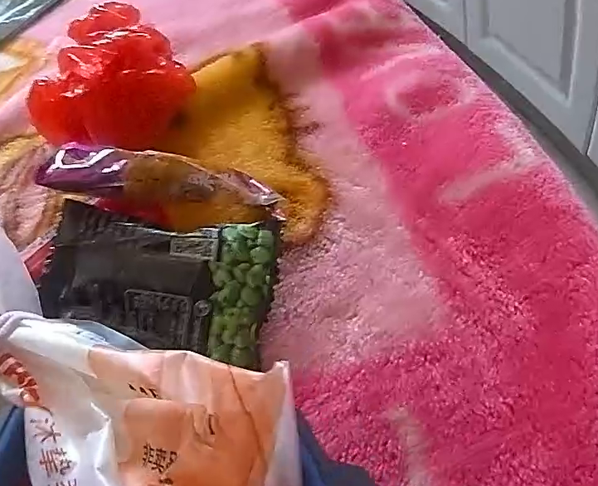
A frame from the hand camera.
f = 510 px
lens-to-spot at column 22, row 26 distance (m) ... 0.412
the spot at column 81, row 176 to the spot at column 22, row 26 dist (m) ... 0.381
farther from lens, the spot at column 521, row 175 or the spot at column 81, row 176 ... spot at column 521, row 175
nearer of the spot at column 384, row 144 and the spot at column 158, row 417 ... spot at column 158, row 417
